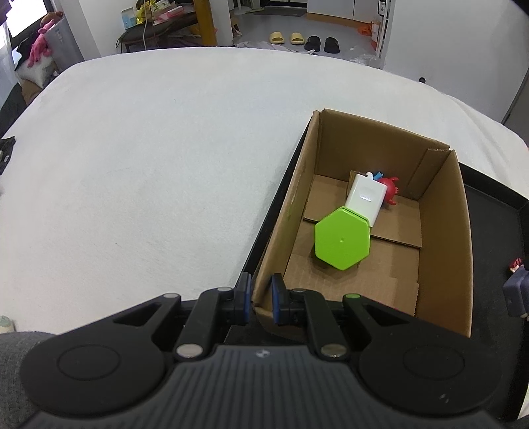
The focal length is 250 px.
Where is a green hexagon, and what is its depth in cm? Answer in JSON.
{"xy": [342, 233], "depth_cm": 18.9}
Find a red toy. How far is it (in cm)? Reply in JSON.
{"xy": [392, 189], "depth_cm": 23.6}
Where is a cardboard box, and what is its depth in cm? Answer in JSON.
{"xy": [416, 270], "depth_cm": 21.9}
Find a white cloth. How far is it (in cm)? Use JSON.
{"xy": [138, 183], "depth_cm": 31.2}
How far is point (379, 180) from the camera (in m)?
0.244
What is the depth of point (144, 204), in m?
0.294
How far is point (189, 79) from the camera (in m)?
0.451
